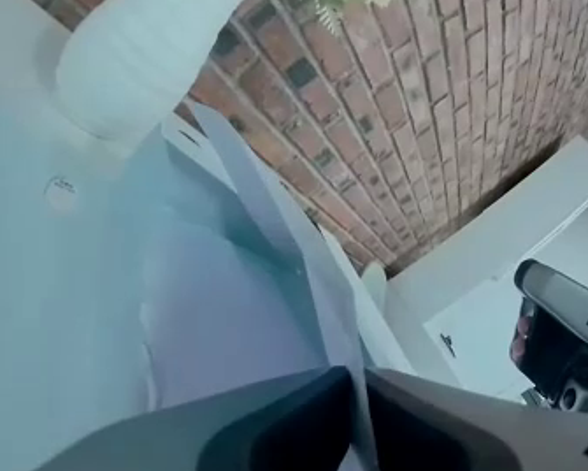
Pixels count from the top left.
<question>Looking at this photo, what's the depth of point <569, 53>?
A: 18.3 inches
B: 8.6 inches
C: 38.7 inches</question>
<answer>A: 18.3 inches</answer>
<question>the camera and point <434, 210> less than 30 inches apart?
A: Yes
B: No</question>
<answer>B: No</answer>
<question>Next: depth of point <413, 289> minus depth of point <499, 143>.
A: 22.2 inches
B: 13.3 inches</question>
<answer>B: 13.3 inches</answer>
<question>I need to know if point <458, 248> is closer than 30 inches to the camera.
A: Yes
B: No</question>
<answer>B: No</answer>
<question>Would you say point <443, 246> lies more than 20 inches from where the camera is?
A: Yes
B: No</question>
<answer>A: Yes</answer>
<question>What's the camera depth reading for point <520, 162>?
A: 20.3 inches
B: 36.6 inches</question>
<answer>B: 36.6 inches</answer>
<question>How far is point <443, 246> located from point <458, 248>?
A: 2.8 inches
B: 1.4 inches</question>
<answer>A: 2.8 inches</answer>
